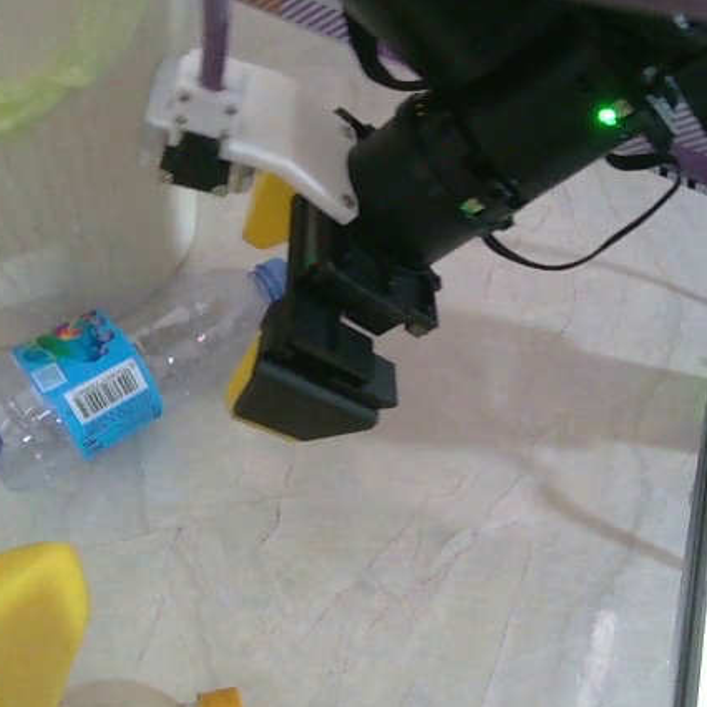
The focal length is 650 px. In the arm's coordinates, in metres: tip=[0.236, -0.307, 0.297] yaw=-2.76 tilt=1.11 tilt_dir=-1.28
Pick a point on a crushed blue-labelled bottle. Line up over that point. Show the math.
Crushed blue-labelled bottle: pixel (43, 407)
Where the gripper would land: below the picture
Offset right in the picture: about -0.149 m
Offset up in the picture: about 0.141 m
Picture right, in the arm's axes = (cos(yaw), sin(yaw)) = (cos(-2.76), sin(-2.76)) = (-0.928, -0.372)
Picture up, in the arm's axes = (-sin(yaw), cos(yaw)) = (0.372, -0.928)
Move = offset right * picture right + offset up * picture up = -0.149 * (-0.928, -0.372) + 0.141 * (0.372, -0.928) = (0.191, -0.075) m
Target = tip + move = (0.236, -0.307) + (0.191, -0.075) = (0.427, -0.382) m
Length of the move = sqrt(0.191^2 + (-0.075)^2) = 0.205 m
Lined up before moving (within 0.02 m)? 0.205 >= 0.02, so no
